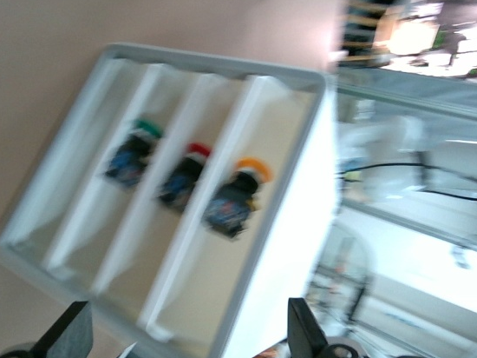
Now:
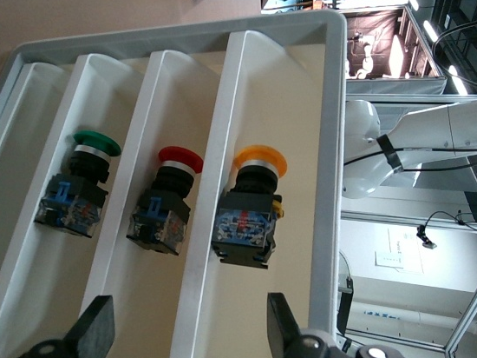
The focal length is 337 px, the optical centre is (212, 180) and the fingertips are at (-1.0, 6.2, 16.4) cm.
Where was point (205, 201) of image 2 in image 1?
[206, 189]
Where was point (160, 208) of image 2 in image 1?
[183, 184]
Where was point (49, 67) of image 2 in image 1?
[129, 63]
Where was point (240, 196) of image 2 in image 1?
[232, 190]
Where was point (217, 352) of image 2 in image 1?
[190, 290]
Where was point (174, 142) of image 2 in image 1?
[203, 139]
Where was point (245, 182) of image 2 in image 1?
[238, 181]
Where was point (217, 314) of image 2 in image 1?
[197, 263]
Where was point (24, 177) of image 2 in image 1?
[96, 140]
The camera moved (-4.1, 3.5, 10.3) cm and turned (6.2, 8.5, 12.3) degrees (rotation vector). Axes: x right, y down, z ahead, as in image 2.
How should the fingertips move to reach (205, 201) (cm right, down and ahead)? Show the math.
In image 1: (206, 189)
Lens distortion: small
With the camera's turn undone = (206, 189) rotated by (-6.2, -8.5, -12.3) degrees = (162, 232)
Parallax in x = 162 - 205 = -43 px
Pixels from centre = 162 - 212 = -50 px
Depth = (focal length · move right - pixels from centre · move ahead) / parallax = (337 · (-4.1) - (-50) · 10.3) / (-43) = (-1381.7 - (-515)) / (-43) = -866.7 / (-43) = 20.2 cm
Right of the camera = (x - centre x) · depth / focal length = (205 - 212) · 20.2 / 337 = -0.4 cm
Down from the camera = (y - centre y) · depth / focal length = (201 - 180) · 20.2 / 337 = 1.3 cm
From the fingertips = (right, down, depth) - fingertips = (-0.4, 1.3, 20.2) - (-1.0, 6.2, 16.4) = (0.6, -4.9, 3.8) cm
Would the fingertips close on that exact spot? no
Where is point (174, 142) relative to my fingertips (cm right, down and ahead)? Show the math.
In image 1: (203, 139)
Lens distortion: small
With the camera's turn undone = (203, 139) rotated by (-6.2, -8.5, -12.3) degrees = (148, 183)
Parallax in y = 183 - 142 = 41 px
Pixels from centre = 183 - 180 = 3 px
Depth = (focal length · move down - pixels from centre · move ahead) / parallax = (337 · 3.5 - 3 · 10.3) / 41 = (1179.5 - 30.9) / 41 = 1148.6 / 41 = 28.0 cm
Right of the camera = (x - centre x) · depth / focal length = (174 - 212) · 28.0 / 337 = -3.2 cm
Down from the camera = (y - centre y) · depth / focal length = (142 - 180) · 28.0 / 337 = -3.2 cm
From the fingertips = (right, down, depth) - fingertips = (-3.2, -3.2, 28.0) - (-1.0, 6.2, 16.4) = (-2.2, -9.4, 11.6) cm
Would the fingertips close on that exact spot? no
